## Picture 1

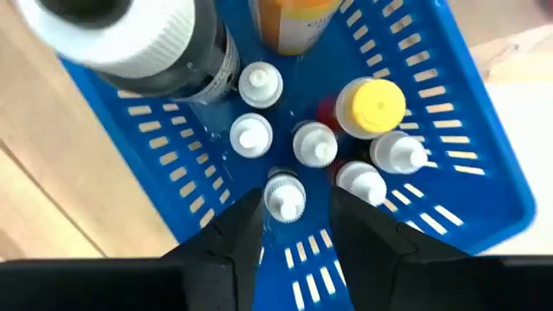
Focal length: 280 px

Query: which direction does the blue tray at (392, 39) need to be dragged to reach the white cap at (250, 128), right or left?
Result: Left.
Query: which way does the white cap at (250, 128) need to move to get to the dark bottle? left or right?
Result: Left.
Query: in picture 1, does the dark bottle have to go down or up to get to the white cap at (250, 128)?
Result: Down.
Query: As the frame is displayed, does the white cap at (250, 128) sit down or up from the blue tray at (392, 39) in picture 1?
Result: Down.
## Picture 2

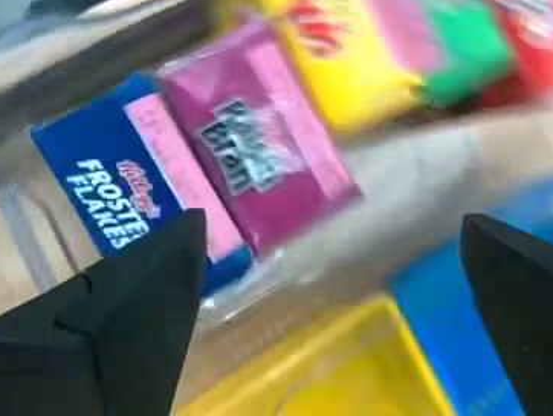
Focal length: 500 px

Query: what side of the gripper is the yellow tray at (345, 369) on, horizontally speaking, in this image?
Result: Right.
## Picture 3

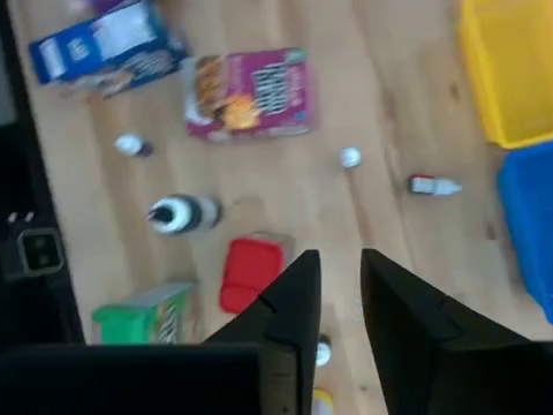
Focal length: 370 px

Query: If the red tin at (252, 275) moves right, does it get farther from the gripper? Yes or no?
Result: No.
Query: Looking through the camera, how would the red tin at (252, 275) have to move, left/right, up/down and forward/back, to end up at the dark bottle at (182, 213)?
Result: Left 56 mm, up 51 mm, back 7 mm.
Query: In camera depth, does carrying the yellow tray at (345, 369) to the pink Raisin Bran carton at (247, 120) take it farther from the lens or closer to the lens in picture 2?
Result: Closer.
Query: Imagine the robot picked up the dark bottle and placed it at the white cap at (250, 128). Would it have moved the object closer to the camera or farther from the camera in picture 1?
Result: Farther.
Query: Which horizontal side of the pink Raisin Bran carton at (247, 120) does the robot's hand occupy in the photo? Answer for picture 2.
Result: Right.
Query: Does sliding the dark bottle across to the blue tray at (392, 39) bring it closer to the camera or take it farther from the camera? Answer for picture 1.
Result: Farther.
